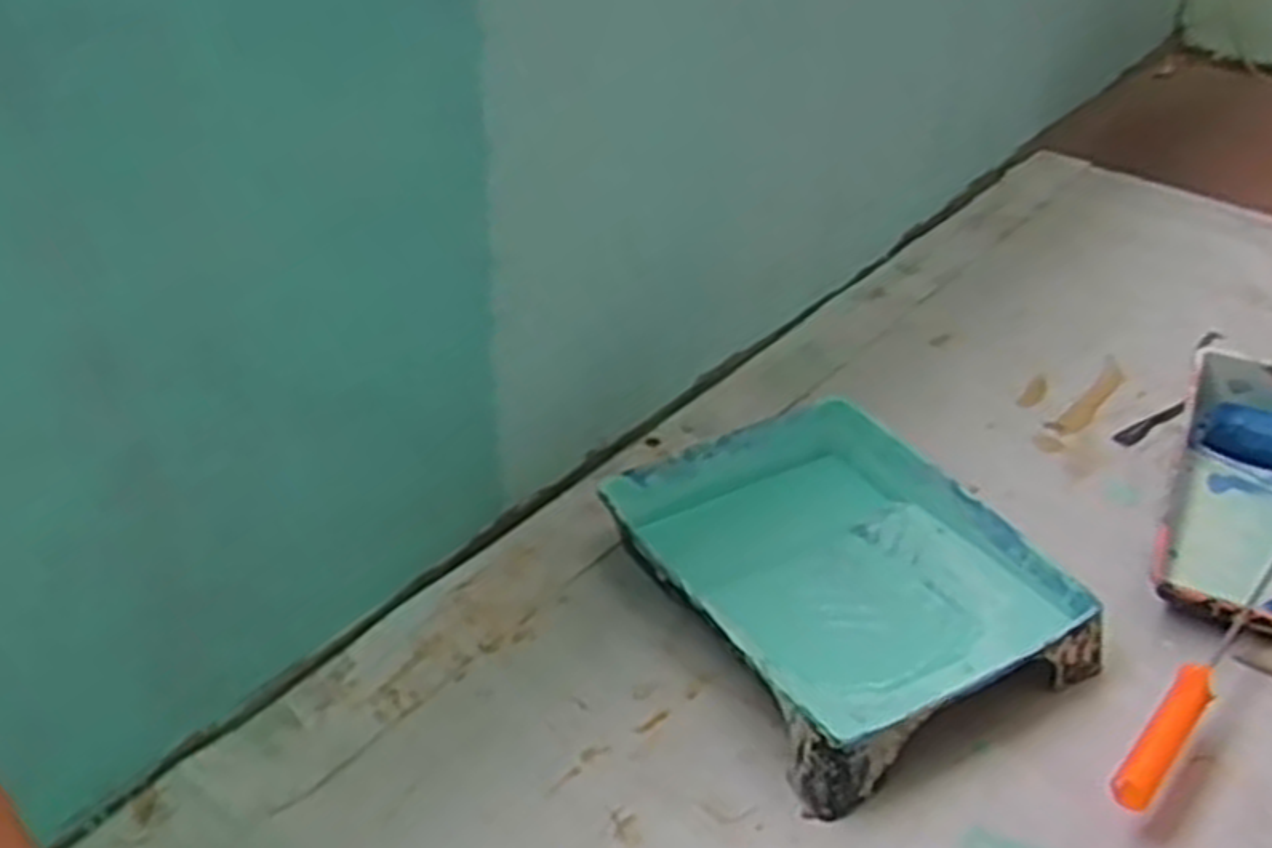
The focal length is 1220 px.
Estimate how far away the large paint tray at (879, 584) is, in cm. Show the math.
Endpoints: (623, 471), (851, 812)
Real size ≈ 34.4 cm
Size in pixels = sqrt((851 - 623)^2 + (812 - 471)^2) = 410 px
Distance = focal length * real size / size in pixels = 1220 * 34.4 / 410 = 102.4 cm
